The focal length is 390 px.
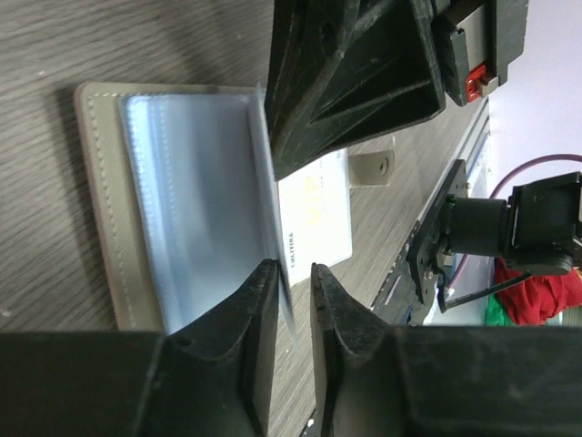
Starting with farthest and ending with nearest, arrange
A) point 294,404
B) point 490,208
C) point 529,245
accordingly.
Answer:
point 490,208
point 529,245
point 294,404

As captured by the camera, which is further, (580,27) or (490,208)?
(580,27)

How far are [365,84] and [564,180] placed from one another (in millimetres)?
312

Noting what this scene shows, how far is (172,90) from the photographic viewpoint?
5.73 inches

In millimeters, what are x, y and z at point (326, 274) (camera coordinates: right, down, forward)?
(11, 17, 122)

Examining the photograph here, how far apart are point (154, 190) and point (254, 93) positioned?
67 millimetres

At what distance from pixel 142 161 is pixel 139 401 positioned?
111mm

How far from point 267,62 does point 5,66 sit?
112 millimetres

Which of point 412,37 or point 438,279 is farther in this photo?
point 438,279

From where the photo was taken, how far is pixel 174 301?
144 millimetres

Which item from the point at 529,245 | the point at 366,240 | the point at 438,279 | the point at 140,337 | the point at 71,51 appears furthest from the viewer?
the point at 438,279

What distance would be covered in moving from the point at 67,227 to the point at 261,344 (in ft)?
0.25

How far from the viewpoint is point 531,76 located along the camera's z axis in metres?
0.58

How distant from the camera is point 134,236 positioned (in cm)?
13.1

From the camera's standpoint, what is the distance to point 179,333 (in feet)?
0.26

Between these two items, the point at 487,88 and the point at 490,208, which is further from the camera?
the point at 490,208

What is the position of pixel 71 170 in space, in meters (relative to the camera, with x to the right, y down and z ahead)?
(-0.067, -0.015, 0.121)

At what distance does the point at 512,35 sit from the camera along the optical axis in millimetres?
118

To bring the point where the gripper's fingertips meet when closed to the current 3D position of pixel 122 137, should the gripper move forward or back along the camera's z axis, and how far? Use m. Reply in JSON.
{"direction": "back", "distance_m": 0.023}

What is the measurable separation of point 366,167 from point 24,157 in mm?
183

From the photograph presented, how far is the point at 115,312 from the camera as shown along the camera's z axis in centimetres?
13.4

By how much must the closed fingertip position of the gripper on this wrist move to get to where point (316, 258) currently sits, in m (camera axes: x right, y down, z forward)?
(0.013, 0.002, 0.062)

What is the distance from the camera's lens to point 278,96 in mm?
146

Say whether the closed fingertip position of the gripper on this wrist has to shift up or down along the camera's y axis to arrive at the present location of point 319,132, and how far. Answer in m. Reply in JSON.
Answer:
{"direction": "up", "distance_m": 0.053}

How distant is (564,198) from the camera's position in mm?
348

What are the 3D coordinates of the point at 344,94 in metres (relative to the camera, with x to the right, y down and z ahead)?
(0.020, -0.045, 0.144)

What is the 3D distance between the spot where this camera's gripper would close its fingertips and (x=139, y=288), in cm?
5.5
